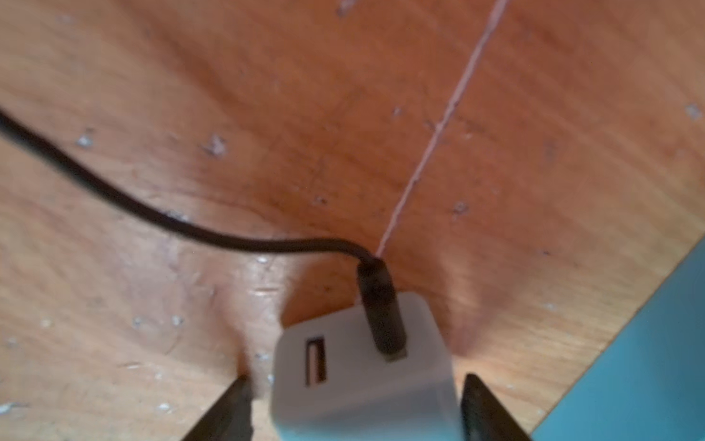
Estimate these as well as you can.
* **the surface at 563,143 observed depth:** 7.3 cm
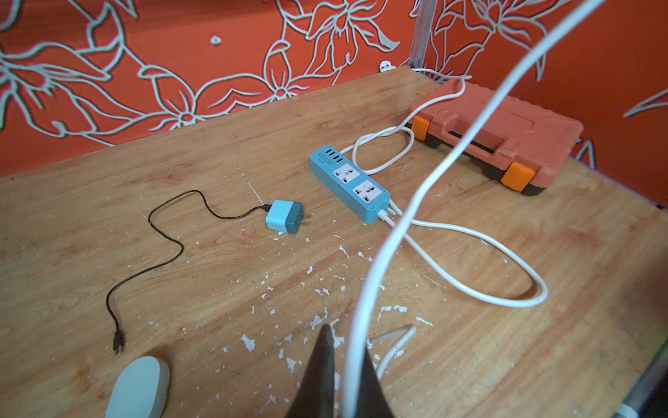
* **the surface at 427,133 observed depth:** 47.0 cm
